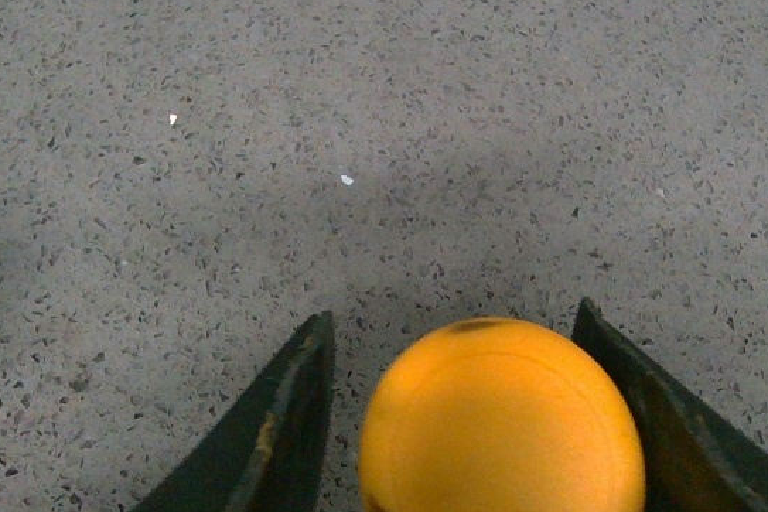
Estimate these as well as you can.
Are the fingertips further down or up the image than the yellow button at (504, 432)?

up

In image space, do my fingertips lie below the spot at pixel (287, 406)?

no

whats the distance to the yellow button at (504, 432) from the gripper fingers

1.2 inches

